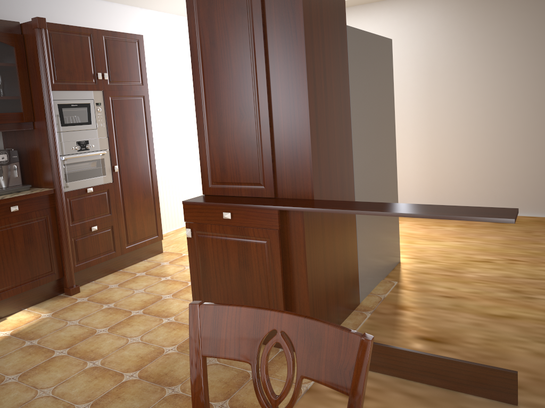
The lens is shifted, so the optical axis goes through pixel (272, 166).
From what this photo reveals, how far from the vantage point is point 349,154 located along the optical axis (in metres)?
2.87

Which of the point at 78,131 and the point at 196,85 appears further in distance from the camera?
the point at 78,131

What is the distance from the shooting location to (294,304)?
245 cm

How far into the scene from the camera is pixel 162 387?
2.24 meters

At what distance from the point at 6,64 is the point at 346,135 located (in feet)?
7.94

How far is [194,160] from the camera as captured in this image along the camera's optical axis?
5703 mm

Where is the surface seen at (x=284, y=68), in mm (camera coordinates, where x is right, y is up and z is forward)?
(62, 509, 2433)

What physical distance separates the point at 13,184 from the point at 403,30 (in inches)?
167

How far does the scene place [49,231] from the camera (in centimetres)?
346

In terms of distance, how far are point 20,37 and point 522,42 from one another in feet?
15.0

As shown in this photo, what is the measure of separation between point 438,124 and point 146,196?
3.27 metres

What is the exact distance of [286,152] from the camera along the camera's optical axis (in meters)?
2.50

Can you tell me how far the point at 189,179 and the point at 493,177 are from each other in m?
3.43

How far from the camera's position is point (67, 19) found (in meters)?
4.23

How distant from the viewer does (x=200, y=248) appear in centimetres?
265

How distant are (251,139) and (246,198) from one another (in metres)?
0.33

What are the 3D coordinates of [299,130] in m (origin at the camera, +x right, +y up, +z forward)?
(0.14, 0.18, 2.44)

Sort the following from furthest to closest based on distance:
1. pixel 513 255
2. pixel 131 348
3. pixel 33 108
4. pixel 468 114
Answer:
pixel 468 114 > pixel 513 255 > pixel 33 108 > pixel 131 348

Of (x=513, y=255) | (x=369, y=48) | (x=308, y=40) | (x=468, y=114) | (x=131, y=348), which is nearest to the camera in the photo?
(x=308, y=40)

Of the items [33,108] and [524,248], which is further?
[524,248]

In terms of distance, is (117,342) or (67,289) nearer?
(117,342)

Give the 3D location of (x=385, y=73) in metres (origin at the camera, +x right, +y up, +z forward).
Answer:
(0.83, 0.69, 3.46)

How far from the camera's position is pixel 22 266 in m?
3.28
